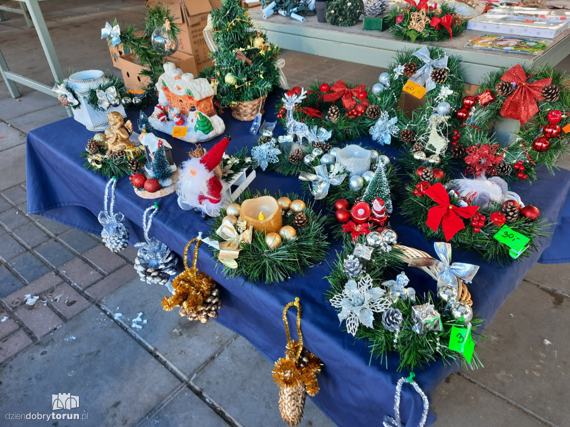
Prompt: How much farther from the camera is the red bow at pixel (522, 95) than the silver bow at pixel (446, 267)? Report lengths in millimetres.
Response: approx. 227 mm

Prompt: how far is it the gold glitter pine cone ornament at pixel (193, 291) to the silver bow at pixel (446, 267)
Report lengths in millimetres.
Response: approx. 575 mm

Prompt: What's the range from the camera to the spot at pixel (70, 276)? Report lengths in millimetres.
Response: approx. 1739 mm

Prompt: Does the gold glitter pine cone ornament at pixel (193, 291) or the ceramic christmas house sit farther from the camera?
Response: the ceramic christmas house

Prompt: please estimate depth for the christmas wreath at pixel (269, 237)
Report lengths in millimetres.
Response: approx. 1008 mm

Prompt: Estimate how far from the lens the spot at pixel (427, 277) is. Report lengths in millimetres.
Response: approx. 1006 mm

